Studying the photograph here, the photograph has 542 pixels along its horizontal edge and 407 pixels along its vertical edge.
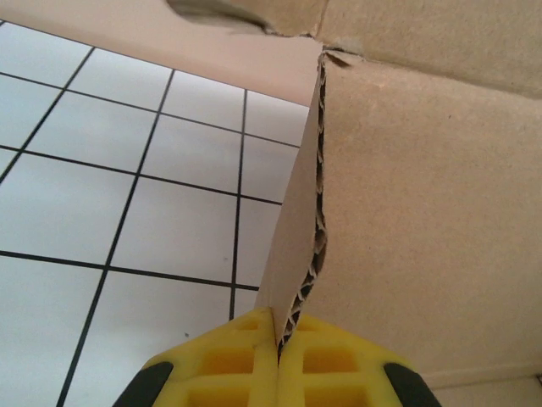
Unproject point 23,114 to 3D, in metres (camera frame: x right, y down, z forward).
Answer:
(-0.238, -0.087, 0.320)

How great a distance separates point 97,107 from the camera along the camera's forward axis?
35.8 cm

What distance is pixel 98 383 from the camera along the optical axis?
208 millimetres

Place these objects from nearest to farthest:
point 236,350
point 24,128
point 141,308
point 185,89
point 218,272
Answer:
point 236,350 < point 141,308 < point 218,272 < point 24,128 < point 185,89

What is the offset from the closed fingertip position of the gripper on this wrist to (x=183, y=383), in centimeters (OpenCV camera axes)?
(-1.6, -0.3, -3.6)

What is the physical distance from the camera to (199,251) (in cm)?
28.9

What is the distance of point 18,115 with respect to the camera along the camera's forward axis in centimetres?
31.8

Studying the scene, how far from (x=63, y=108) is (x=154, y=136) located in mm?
94

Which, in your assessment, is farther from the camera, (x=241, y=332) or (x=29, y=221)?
(x=29, y=221)

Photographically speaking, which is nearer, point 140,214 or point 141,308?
point 141,308

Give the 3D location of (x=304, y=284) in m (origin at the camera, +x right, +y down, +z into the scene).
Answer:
(0.007, 0.016, 0.068)

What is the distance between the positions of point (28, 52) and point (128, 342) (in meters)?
0.354

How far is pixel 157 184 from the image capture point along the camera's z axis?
1.049 feet

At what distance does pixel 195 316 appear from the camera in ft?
0.831

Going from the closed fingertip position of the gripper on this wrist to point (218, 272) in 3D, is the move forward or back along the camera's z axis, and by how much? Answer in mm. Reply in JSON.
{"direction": "forward", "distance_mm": 188}

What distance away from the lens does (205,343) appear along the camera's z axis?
72 mm

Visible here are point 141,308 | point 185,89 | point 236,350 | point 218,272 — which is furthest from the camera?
point 185,89

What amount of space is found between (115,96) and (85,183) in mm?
133

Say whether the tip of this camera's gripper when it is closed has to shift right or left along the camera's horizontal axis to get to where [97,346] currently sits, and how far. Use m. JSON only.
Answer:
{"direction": "left", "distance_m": 0.116}

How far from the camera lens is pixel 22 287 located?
0.228 m

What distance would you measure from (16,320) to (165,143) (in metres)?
0.206

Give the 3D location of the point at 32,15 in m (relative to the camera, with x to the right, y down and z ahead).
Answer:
(-0.286, -0.229, 0.402)

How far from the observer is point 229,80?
46.8cm

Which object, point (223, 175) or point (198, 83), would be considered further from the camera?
point (198, 83)

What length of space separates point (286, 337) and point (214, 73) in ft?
1.470

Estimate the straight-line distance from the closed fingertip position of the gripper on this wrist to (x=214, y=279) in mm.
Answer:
191

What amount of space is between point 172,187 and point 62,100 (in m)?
0.157
